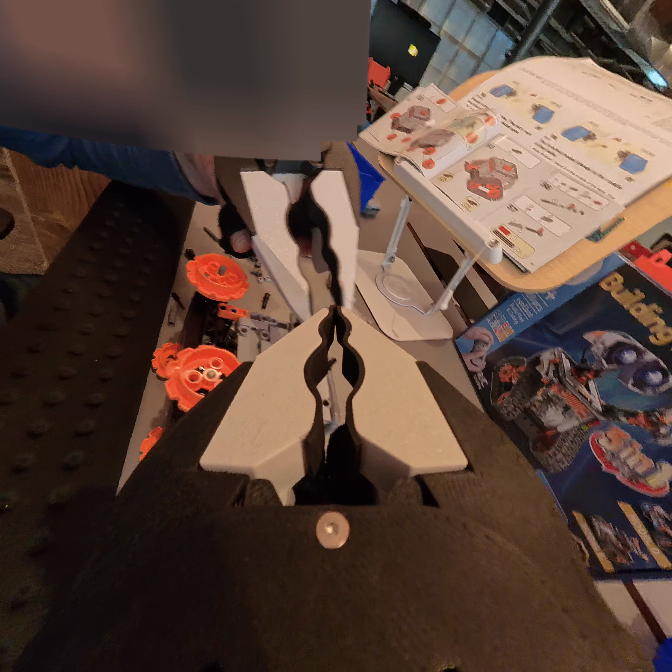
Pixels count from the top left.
### How far is the point at (447, 343) from me, looking through this camera?
(A) 825 mm (B) 481 mm
(B)

### Assess if the point at (274, 413) is at a larger distance from the camera than the point at (582, 400).
(A) No (B) Yes
(A)

### Is the point at (55, 268) nearer the camera than the point at (424, 41), or is it the reverse?
(A) the point at (424, 41) (B) the point at (55, 268)
(B)

### How do the point at (341, 311) and the point at (608, 567) compare, which is closer to the camera?
(A) the point at (341, 311) (B) the point at (608, 567)
(A)

### How far off is the point at (55, 268) from the point at (424, 41)?
(A) 742 mm (B) 7204 mm (C) 3377 mm (D) 1583 mm
(B)

